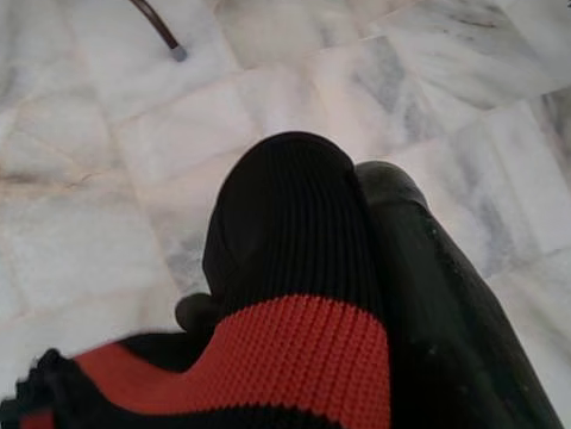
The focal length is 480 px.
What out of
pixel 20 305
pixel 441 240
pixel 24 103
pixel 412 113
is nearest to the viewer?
pixel 441 240

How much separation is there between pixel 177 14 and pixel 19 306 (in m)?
0.628

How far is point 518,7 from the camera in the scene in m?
1.120

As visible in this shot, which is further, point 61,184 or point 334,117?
point 334,117

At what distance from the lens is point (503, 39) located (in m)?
1.074

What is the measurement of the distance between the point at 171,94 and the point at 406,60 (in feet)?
1.615

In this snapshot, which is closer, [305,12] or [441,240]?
[441,240]

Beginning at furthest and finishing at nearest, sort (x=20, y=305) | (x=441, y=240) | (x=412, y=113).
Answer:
(x=412, y=113) > (x=20, y=305) > (x=441, y=240)

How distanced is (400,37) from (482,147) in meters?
0.293

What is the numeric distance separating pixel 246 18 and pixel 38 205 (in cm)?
55.3

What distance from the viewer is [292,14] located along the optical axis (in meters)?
1.012

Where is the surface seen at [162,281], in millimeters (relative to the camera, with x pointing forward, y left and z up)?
(783, 199, -109)

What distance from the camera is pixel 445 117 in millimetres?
974

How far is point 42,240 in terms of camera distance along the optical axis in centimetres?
77.7

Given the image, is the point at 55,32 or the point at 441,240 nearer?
the point at 441,240

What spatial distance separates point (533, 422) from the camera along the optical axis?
7.1cm

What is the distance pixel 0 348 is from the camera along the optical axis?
0.714 metres

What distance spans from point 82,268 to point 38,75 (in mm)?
388

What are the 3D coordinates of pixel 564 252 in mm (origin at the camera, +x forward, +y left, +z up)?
(908, -508, -68)

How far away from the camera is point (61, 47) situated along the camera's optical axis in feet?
2.958

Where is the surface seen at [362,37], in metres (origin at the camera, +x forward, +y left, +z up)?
(1.017, -0.163, 0.375)

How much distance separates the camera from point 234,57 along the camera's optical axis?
3.118 ft
